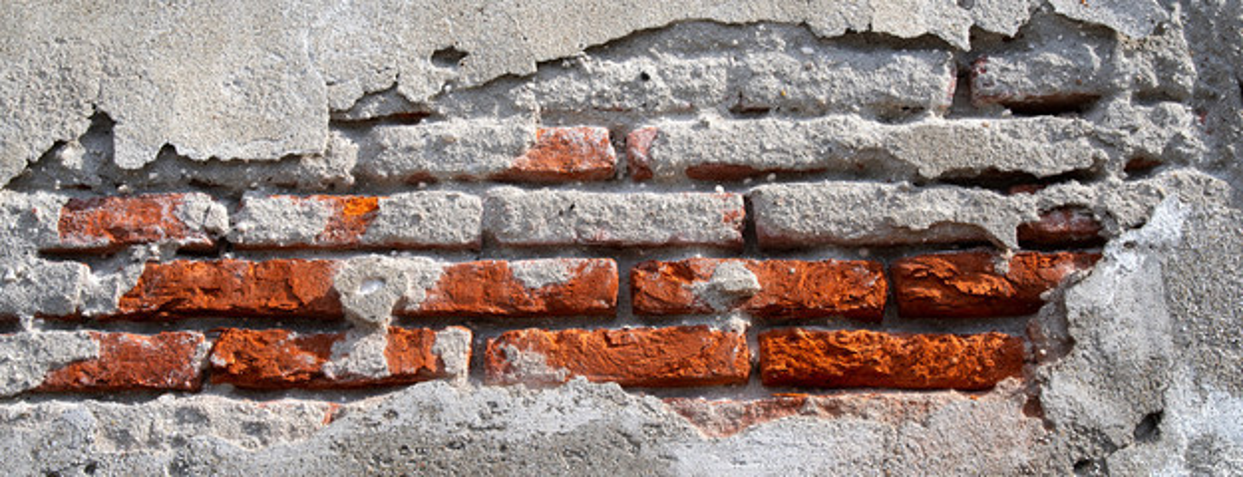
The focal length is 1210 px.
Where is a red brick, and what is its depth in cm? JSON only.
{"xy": [887, 360], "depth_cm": 111.6}
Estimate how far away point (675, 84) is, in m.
1.203
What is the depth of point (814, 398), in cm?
110.4
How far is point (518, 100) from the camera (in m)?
1.200
